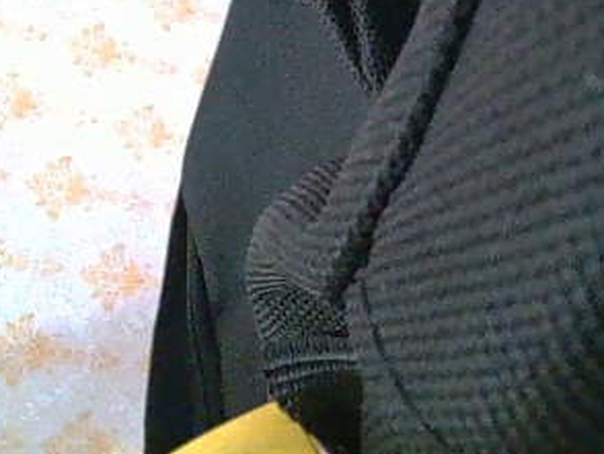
more distant of the point at <481, 194> / the point at <68, 368> = The point at <68, 368>
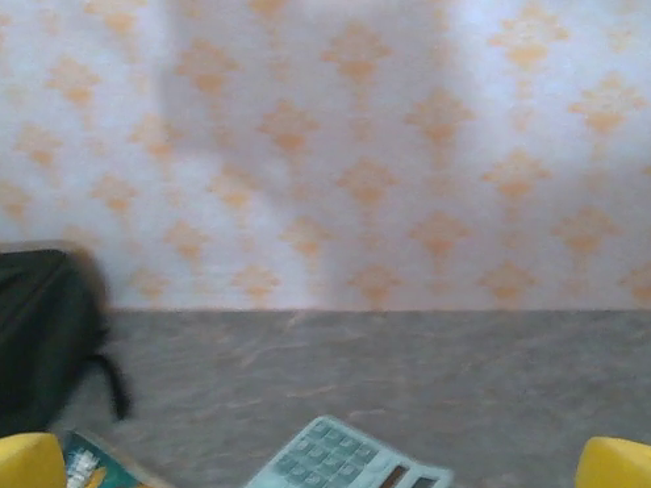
more distant of the point at <538, 320> / the point at <11, 454> = The point at <538, 320>
